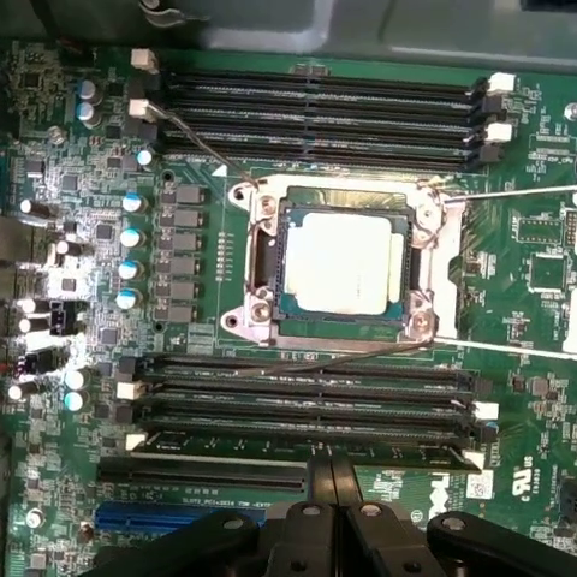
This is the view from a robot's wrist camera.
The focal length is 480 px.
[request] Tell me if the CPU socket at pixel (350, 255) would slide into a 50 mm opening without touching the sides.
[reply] Nope
